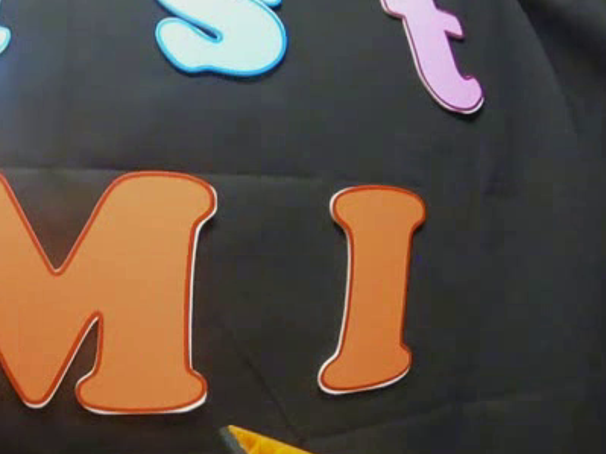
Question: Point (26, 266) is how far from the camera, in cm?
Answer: approximately 44.0 cm

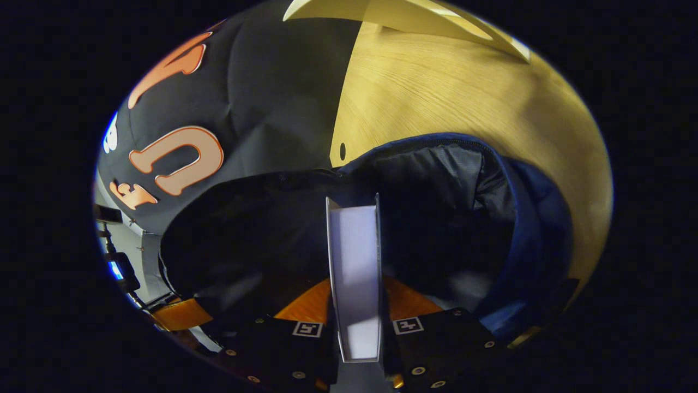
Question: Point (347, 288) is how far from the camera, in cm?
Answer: approximately 11.0 cm

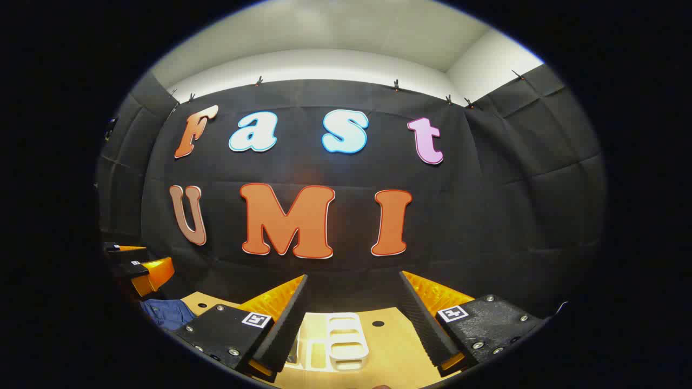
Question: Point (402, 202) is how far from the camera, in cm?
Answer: approximately 68.8 cm

